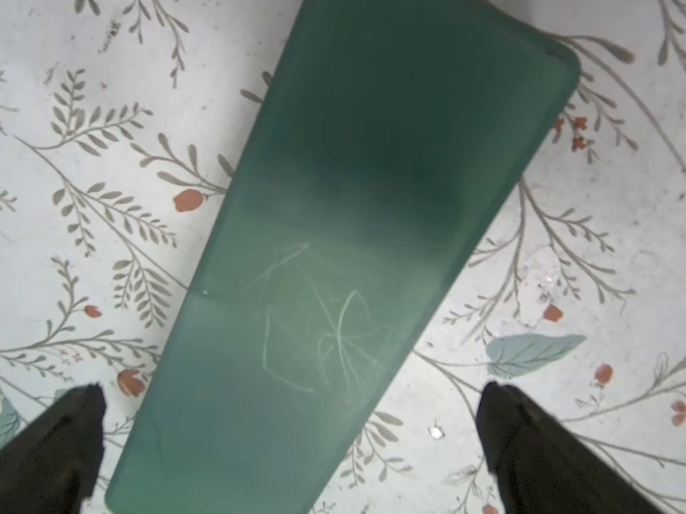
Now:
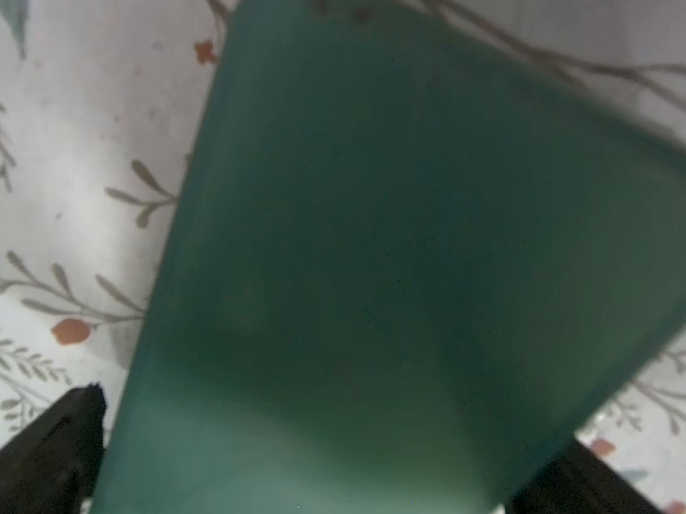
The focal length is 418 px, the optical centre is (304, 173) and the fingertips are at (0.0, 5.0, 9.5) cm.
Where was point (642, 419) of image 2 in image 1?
[580, 289]
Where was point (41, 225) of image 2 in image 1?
[189, 114]
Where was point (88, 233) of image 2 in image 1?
[221, 121]
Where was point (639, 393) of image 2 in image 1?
[577, 267]
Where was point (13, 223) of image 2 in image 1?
[169, 111]
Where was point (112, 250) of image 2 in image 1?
[234, 136]
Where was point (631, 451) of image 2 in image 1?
[573, 317]
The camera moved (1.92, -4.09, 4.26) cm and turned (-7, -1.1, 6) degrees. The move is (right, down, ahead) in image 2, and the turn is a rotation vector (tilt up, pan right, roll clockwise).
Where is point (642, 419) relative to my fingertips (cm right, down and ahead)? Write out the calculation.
Match in image 1: (580, 289)
Lens distortion: small
Without the rotation = (580, 289) rotated by (7, 1.1, -6) degrees = (593, 207)
Shift in y = 207 - 419 = -212 px
Pixels from centre = 207 - 173 = 34 px
Depth = (focal length * move down - pixels from centre * move ahead) / shift = (418 * (-4.09) - 34 * 4.26) / (-212) = (-1709.62 - 144.84) / (-212) = -1854.46 / (-212) = 8.7 cm
Right of the camera ~ 7.1 cm
Down from the camera ~ 4.9 cm
From the fingertips = (right, down, depth) - fingertips = (7.1, 4.9, 8.7) - (0.0, 5.0, 9.5) = (7.1, -0.1, -0.8) cm
Would closing now pinch that exact spot? no
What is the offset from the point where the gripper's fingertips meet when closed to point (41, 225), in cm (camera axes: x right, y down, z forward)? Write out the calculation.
Match in image 1: (189, 114)
Lens distortion: small
Without the rotation = (189, 114) rotated by (7, 1.1, -6) degrees = (187, 74)
Shift in y = 74 - 225 = -151 px
Pixels from centre = 74 - 173 = -99 px
Depth = (focal length * move down - pixels from centre * move ahead) / shift = (418 * (-4.09) - (-99) * 4.26) / (-151) = (-1709.62 - (-421.74)) / (-151) = -1287.88 / (-151) = 8.5 cm
Right of the camera = (x - centre x) * depth / focal length = (41 - 304) * 8.5 / 418 = -5.3 cm
Down from the camera = (y - centre y) * depth / focal length = (225 - 173) * 8.5 / 418 = 1.1 cm
From the fingertips = (right, down, depth) - fingertips = (-5.3, 1.1, 8.5) - (0.0, 5.0, 9.5) = (-5.3, -3.9, -1.0) cm
Would closing now pinch that exact spot? no
